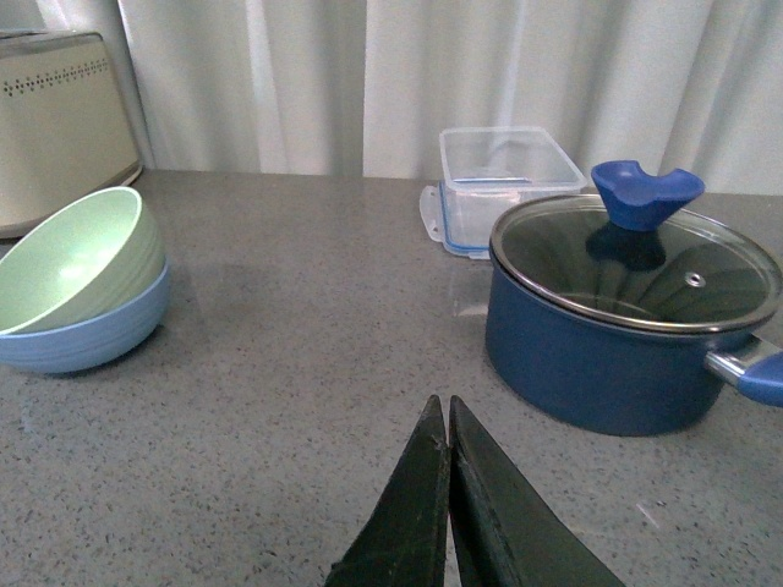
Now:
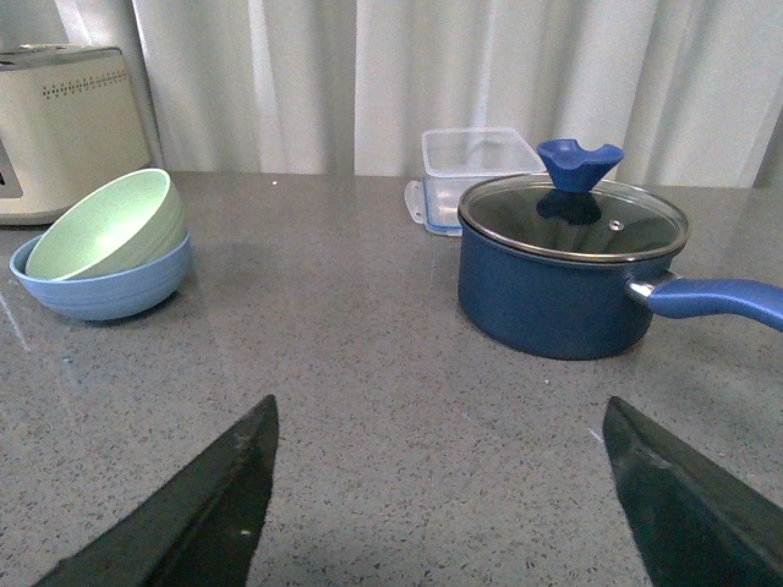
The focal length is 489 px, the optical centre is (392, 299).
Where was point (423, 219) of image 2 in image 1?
[441, 236]
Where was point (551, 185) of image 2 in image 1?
[600, 211]
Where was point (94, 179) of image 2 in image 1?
[71, 184]
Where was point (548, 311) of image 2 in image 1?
[603, 383]
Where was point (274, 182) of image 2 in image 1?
[274, 185]
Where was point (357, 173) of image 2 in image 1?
[366, 174]
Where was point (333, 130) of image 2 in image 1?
[339, 126]
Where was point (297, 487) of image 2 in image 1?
out of view
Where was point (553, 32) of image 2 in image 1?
[592, 17]
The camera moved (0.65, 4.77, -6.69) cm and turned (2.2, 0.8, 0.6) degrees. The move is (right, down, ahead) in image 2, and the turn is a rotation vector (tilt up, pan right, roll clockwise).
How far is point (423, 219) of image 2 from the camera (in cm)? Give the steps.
Match in image 1: (441, 236)
Lens distortion: small
Without the rotation = (441, 236) rotated by (-2.2, -0.8, -0.6) degrees = (433, 255)
Parallax in y = 255 − 219 = 36 px
Pixels from centre = 255 − 299 = -44 px
Depth = (focal length × move down − pixels from centre × move ahead) / parallax = (489 × 4.77 − (-44) × (-6.69)) / 36 = (2332.53 − 294.36) / 36 = 2038.17 / 36 = 56.6 cm
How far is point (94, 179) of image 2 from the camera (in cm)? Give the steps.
Match in image 1: (71, 184)
Lens distortion: small
Without the rotation = (71, 184) rotated by (-2.2, -0.8, -0.6) degrees = (63, 206)
Parallax in x = 63 − 94 = -31 px
Pixels from centre = 63 − 392 = -329 px
Depth = (focal length × move right − pixels from centre × move ahead) / parallax = (489 × 0.65 − (-329) × (-6.69)) / (-31) = (317.85 − 2201.01) / (-31) = -1883.16 / (-31) = 60.7 cm
